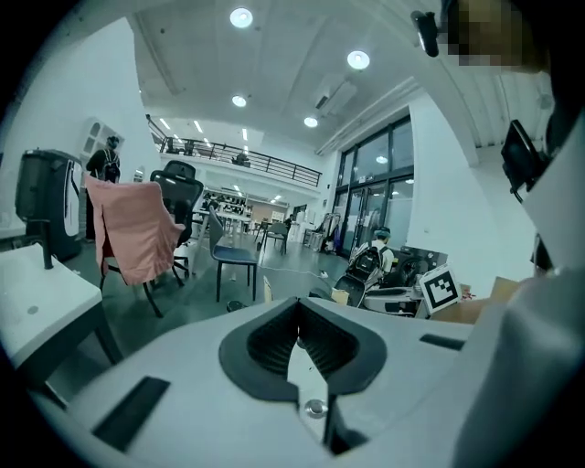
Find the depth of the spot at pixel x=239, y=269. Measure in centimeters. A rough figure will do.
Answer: 189 cm.
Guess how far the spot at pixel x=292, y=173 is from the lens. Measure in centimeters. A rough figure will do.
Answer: It's about 598 cm away.
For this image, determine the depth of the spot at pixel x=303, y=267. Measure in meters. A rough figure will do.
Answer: About 2.67 m.
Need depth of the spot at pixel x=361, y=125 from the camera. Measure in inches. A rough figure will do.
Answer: Its depth is about 147 in.
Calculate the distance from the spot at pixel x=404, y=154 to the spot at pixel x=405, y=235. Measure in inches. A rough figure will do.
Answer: That's roughly 84 in.
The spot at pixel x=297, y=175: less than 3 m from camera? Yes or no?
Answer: No
